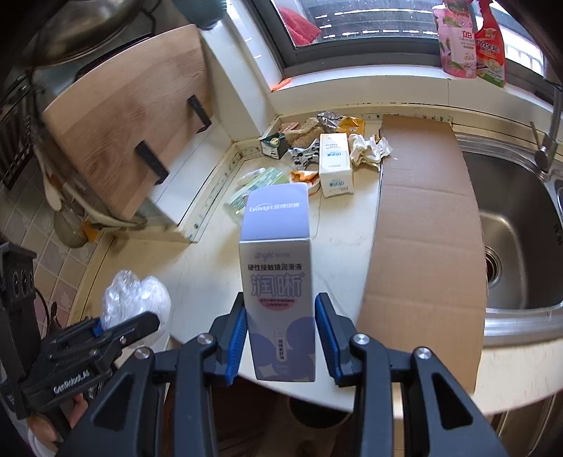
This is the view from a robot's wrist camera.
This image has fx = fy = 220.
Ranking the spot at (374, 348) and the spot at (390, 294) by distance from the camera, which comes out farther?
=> the spot at (390, 294)
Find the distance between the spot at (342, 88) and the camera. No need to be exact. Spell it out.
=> thirty-eight centimetres
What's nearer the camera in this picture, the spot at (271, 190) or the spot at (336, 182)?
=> the spot at (271, 190)
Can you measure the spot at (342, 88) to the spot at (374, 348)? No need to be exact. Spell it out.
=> fifty-one centimetres
